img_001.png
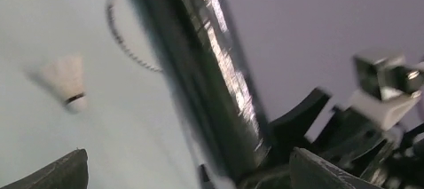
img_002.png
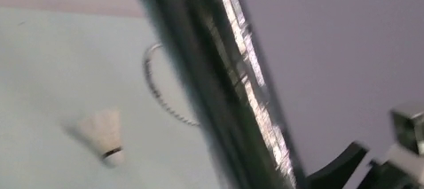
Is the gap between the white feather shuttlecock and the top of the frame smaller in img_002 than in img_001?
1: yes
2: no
2
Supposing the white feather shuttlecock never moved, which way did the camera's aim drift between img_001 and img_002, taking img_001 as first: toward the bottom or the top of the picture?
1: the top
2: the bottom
1
